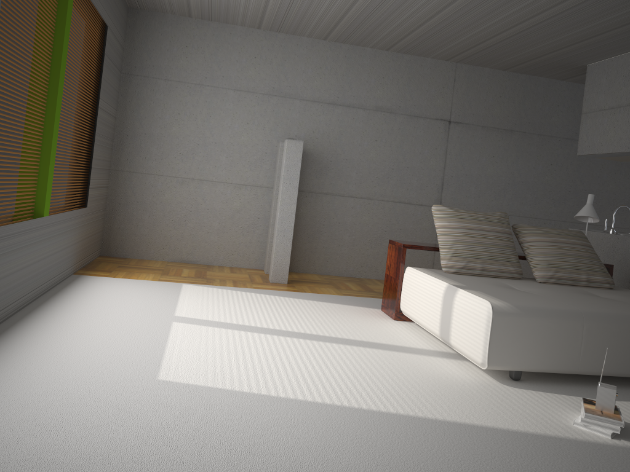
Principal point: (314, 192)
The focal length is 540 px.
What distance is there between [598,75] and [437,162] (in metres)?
2.27

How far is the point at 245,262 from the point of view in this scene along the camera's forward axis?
717 centimetres

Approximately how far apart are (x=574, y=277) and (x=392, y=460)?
3.30 metres

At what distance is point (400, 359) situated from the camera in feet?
12.5

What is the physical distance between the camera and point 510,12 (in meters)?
5.53

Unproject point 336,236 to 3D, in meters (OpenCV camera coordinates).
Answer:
(0.29, 0.60, 7.39)

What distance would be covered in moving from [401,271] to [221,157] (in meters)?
3.10

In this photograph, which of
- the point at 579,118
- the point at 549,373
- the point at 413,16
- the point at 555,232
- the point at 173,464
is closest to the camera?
the point at 173,464

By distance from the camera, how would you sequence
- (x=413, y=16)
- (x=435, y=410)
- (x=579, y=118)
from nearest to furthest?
(x=435, y=410)
(x=413, y=16)
(x=579, y=118)

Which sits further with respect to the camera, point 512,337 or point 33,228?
point 33,228

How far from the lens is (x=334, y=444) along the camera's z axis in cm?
241

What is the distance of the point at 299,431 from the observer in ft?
8.20

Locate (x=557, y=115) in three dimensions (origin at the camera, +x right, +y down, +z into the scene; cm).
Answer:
(356, -114, 798)

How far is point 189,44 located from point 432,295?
180 inches

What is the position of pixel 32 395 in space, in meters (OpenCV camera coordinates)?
(-1.32, 0.95, 2.55)

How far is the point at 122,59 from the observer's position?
677 centimetres

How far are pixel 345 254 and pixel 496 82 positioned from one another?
329cm

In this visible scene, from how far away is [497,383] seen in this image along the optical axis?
11.6ft

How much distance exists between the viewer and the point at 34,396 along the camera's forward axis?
254 centimetres

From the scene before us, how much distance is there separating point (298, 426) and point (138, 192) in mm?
4973

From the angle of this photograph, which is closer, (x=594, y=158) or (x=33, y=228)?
(x=33, y=228)

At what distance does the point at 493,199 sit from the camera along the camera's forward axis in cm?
782

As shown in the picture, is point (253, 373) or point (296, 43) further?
point (296, 43)
